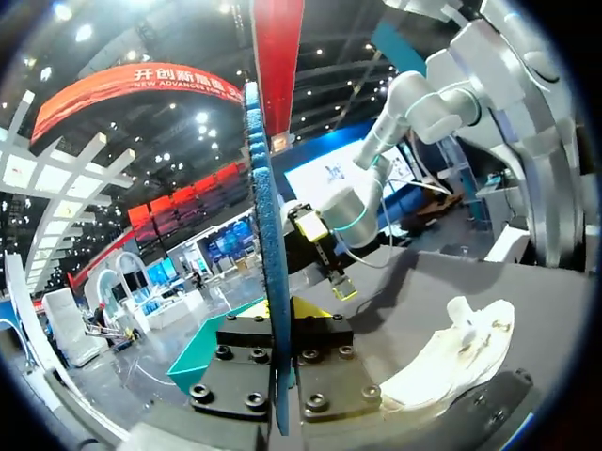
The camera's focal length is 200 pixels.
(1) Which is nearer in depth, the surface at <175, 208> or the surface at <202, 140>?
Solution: the surface at <202, 140>
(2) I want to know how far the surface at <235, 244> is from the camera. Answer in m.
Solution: around 7.11 m
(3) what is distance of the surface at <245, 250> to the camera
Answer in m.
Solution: around 7.15 m
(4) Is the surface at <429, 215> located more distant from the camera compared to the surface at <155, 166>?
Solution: no
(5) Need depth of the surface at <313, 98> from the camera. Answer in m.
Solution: around 5.69 m
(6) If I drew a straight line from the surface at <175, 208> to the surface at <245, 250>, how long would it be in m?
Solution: around 3.26 m
